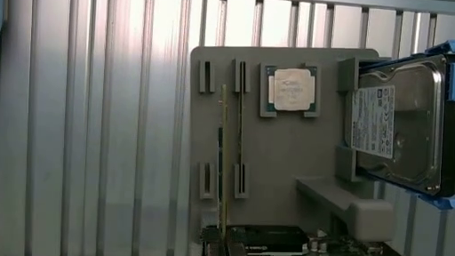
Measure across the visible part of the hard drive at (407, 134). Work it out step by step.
Physical size ≈ 10.4 cm
Opposite edges: (407, 58), (407, 188)
Size in pixels = 188 − 58 = 130 px
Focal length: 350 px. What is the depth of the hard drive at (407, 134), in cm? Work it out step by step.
Depth = focal length × physical size ÷ size in pixels = 350 × 10.4 ÷ 130 = 28.0 cm
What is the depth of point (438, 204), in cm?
24.7
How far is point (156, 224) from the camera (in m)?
0.391
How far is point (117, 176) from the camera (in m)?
0.386
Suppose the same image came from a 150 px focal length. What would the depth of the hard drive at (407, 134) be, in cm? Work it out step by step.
Depth = focal length × physical size ÷ size in pixels = 150 × 10.4 ÷ 130 = 12.0 cm
